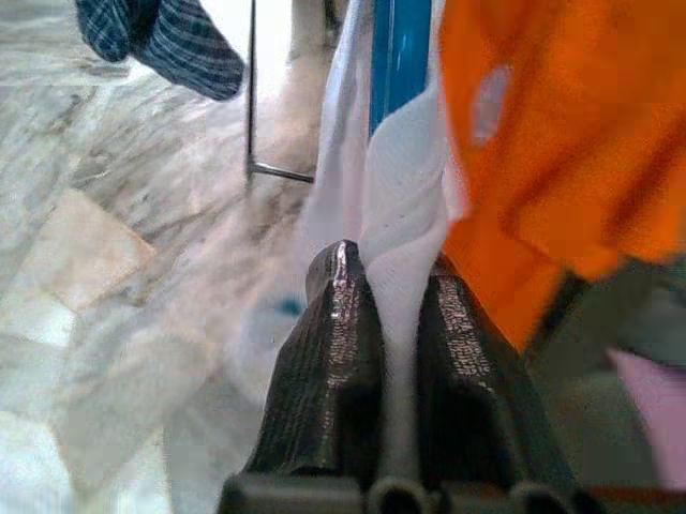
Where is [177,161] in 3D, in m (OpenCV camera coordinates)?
(-0.433, -0.236, 1.157)

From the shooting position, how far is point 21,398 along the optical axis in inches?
30.19

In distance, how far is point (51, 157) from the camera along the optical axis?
1139 mm

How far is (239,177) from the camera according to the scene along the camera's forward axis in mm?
1130

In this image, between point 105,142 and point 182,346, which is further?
point 105,142

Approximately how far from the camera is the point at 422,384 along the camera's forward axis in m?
0.063

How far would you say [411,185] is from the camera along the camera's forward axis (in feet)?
0.227

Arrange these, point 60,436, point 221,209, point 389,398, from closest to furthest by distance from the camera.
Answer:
point 389,398, point 60,436, point 221,209

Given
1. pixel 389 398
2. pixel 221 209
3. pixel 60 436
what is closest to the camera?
pixel 389 398

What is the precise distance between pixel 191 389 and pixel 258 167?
0.589 m

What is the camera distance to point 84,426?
0.743 meters

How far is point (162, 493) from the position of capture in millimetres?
688

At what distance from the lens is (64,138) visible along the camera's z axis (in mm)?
1190

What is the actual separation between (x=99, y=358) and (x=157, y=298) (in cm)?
15.1

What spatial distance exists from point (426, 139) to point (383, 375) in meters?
0.037

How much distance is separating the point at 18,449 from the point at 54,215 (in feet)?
1.713

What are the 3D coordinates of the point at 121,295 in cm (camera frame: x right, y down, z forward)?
(-45.0, 9.2, 89.6)

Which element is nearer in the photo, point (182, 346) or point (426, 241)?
point (426, 241)

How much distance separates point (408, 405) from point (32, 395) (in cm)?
92.7

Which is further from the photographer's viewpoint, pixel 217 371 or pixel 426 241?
pixel 217 371

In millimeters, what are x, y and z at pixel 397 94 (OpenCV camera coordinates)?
(9, -25, 71)

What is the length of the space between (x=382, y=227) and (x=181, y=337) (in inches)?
33.63

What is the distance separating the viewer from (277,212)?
1057mm
